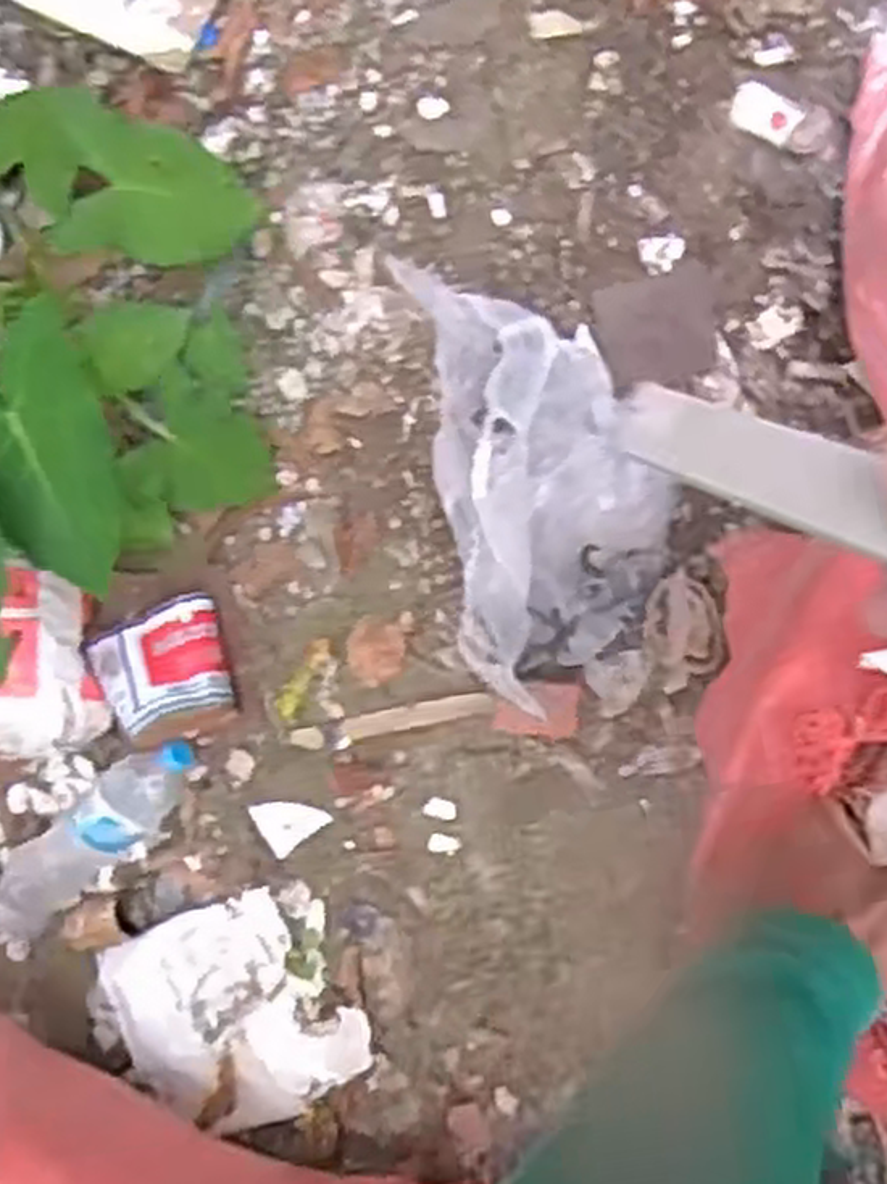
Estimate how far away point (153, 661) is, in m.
1.23
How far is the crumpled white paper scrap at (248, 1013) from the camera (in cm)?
132.1
